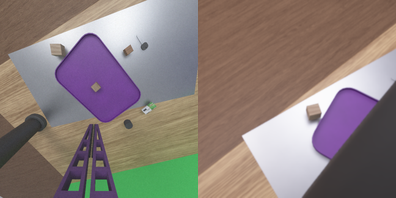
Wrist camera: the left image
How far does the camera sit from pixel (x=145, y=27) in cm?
24.3 cm
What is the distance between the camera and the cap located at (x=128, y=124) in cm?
33.7 cm
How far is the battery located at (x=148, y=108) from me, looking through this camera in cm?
31.1 cm
